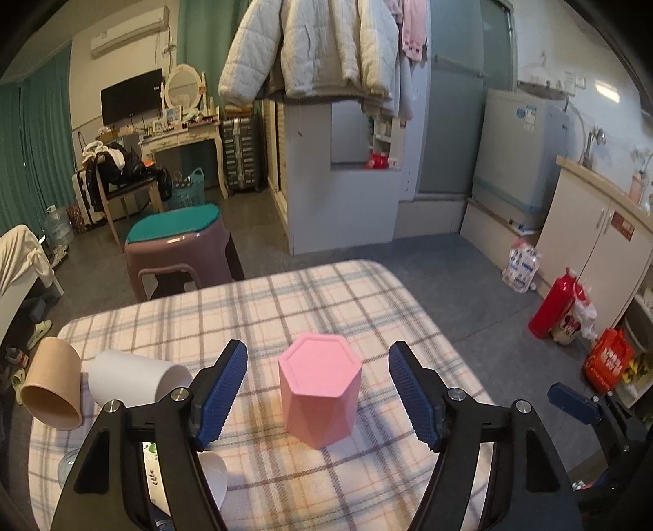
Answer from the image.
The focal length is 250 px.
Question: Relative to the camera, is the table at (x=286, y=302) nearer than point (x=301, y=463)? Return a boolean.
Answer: false

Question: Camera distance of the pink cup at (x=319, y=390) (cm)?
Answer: 13.8 cm

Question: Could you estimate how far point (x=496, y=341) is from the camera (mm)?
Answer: 871 mm

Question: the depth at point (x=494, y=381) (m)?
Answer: 0.725 m

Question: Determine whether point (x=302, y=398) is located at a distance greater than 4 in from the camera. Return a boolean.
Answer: true

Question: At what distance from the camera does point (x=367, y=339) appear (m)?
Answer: 0.284 m

